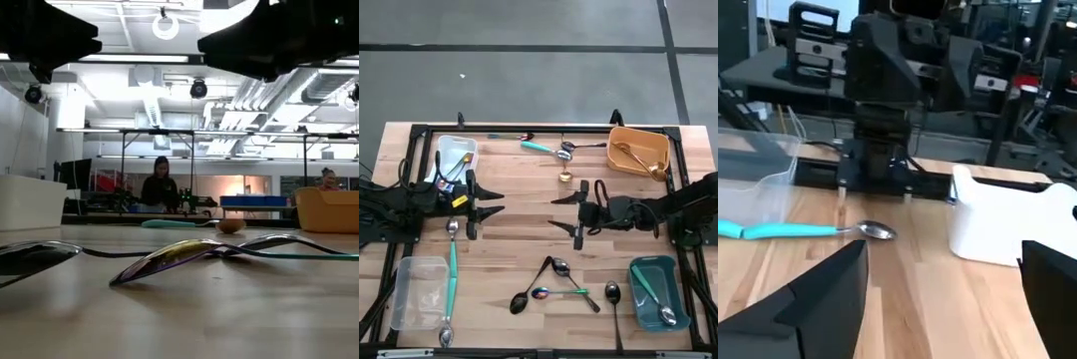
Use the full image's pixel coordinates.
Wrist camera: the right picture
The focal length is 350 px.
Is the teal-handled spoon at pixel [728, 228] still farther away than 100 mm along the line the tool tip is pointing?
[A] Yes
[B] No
A
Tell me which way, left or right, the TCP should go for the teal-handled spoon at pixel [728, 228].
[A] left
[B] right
A
